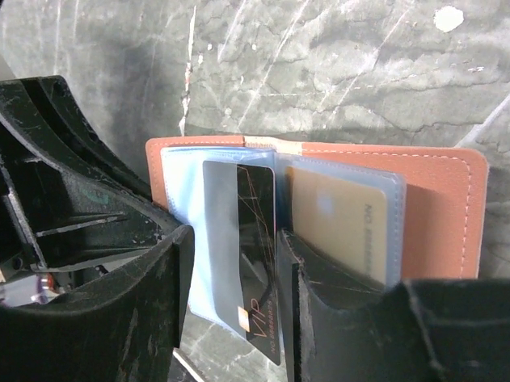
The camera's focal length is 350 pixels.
Prompt: To widen the gap between the dark credit card at (255, 178) and the tan card at (338, 206) by nudging only the tan card at (338, 206), which side of the tan card at (338, 206) do you touch, left or right, in the camera's view?
Response: left

Prompt: Is the dark credit card at (255, 178) the wrong answer to 'which is more to the right in this image, the dark credit card at (255, 178) or the tan card at (338, 206)?'
Response: yes

